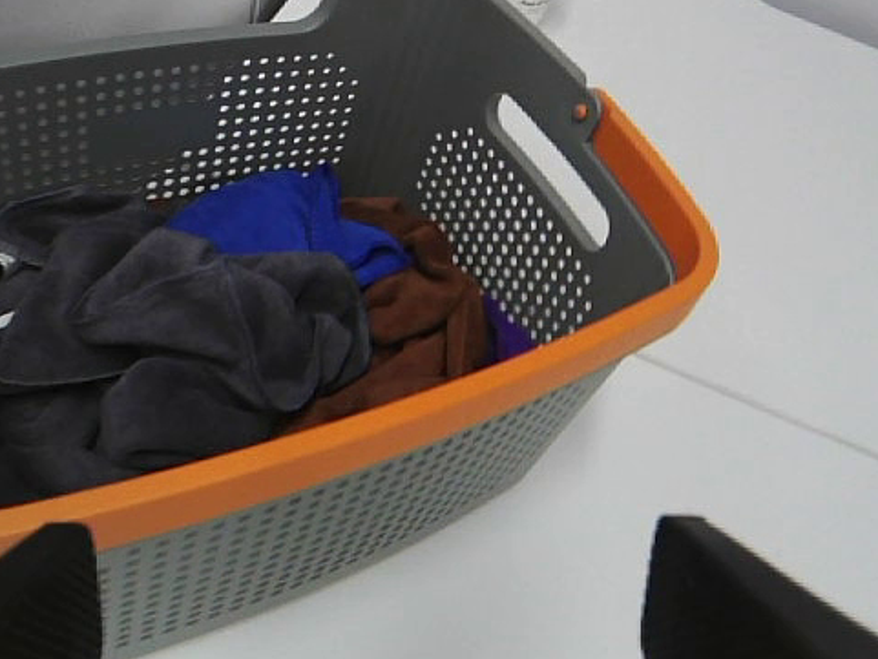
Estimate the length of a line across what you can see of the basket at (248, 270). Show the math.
Actual size ≈ 30.3 cm
Opposite edges: (228, 30), (276, 603)
Size in pixels = √((276 - 228)² + (603 - 30)²) = 575 px
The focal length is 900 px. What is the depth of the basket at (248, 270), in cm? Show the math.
Distance from the camera = focal length · actual size / size in pixels = 900 · 30.3 / 575 = 47.4 cm
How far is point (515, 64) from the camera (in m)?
0.504
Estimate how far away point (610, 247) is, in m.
0.469
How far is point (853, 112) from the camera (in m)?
0.905
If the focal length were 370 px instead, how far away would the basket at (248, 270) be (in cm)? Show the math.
Distance from the camera = focal length · actual size / size in pixels = 370 · 30.3 / 575 = 19.5 cm
